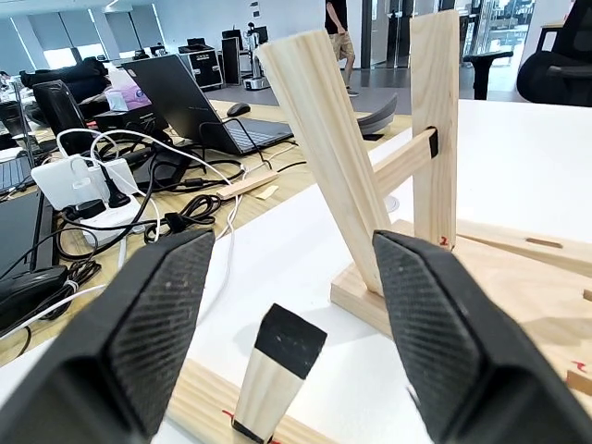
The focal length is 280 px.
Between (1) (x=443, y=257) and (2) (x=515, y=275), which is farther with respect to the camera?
(2) (x=515, y=275)

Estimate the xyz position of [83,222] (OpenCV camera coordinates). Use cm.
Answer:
(-32.8, -1.0, 44.0)

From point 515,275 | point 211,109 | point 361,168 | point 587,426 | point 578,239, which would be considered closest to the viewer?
point 587,426

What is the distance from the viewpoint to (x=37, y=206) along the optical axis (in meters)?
0.522

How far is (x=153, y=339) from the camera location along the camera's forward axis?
0.064 meters

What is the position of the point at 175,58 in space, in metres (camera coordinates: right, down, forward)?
(-0.224, -0.322, 0.532)

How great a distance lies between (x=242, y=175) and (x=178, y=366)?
21.27 inches

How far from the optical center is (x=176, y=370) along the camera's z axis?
0.075 m

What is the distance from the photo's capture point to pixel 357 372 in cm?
21.8

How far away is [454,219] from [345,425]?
20.8cm

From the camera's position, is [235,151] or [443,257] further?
[235,151]

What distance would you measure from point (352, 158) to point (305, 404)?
175 millimetres

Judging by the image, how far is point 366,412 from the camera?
19.6cm

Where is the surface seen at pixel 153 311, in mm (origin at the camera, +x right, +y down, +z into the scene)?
(-32, 18, 63)

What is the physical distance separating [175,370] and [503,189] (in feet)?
1.573

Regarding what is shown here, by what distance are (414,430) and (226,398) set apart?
0.129m

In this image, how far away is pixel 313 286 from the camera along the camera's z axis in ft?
0.975

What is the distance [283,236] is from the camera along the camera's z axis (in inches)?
14.87

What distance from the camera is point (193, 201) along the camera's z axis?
45.0 cm

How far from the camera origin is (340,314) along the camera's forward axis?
263mm

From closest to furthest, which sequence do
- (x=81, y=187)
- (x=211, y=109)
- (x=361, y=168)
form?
(x=361, y=168) → (x=81, y=187) → (x=211, y=109)

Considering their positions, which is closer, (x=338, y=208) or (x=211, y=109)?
(x=338, y=208)

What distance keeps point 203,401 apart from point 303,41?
0.229m
